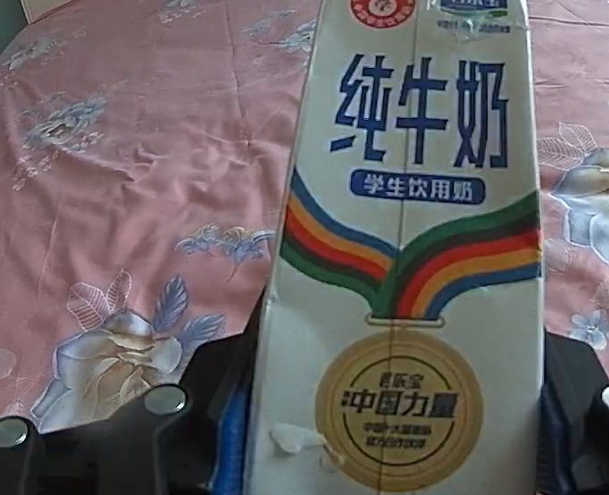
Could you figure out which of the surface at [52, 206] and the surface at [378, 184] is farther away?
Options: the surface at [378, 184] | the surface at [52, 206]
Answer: the surface at [52, 206]
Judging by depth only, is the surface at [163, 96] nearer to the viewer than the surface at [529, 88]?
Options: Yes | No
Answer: No
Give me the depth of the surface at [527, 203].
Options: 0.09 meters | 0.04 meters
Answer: 0.09 meters
